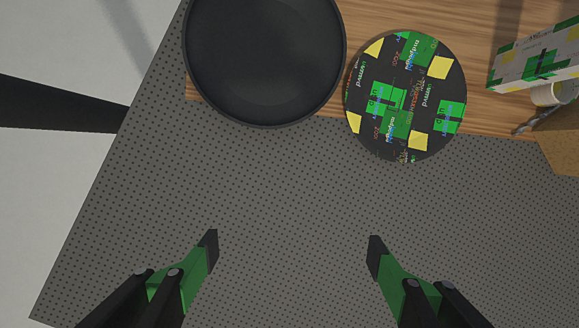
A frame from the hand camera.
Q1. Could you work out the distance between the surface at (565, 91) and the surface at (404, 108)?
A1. ~23 cm

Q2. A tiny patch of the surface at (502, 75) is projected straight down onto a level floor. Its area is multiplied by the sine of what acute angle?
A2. ~0°

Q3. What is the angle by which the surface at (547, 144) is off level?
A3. ~90°

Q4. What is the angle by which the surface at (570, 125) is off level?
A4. ~90°

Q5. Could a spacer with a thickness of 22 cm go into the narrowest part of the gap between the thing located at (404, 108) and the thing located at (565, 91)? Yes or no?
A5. no

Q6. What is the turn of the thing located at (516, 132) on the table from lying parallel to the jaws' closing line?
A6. ~35°

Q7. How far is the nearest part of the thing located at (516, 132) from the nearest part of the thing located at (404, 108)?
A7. ~9 cm

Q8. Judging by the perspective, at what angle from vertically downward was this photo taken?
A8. ~7°

